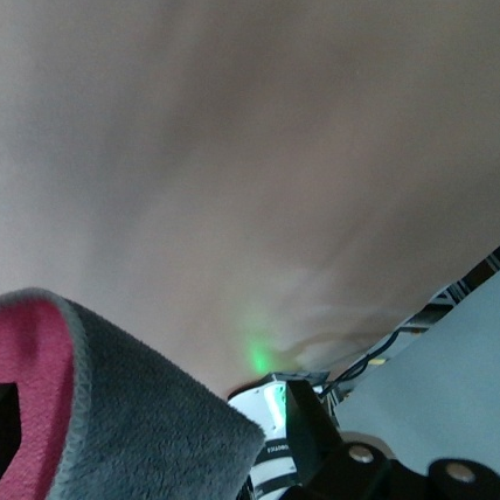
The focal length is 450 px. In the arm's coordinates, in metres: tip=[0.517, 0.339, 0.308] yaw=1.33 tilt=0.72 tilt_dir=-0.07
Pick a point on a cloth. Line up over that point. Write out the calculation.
Cloth: at (136, 408)
Spot straight below the gripper: (110, 23)
Offset right in the image ≈ -0.007 m, after correcting for the viewing angle (in raw pixels, the point is right of the landing spot)
Offset up in the image ≈ -0.004 m
Image right, in the arm's axes = (cos(yaw), sin(yaw)) = (cos(1.33), sin(1.33)) = (0.238, 0.971)
Image up, in the arm's axes = (-sin(yaw), cos(yaw)) = (-0.971, 0.238)
Move = offset right × image right + offset up × image up = -0.007 × (0.238, 0.971) + (-0.004) × (-0.971, 0.238) = (0.002, -0.008) m
Target = tip + move = (0.517, 0.339) + (0.002, -0.008) = (0.519, 0.331) m
Length of the move = √(0.002² + (-0.008)²) = 0.008 m
Already lined up (within 0.02 m)? 0.008 < 0.02, so yes
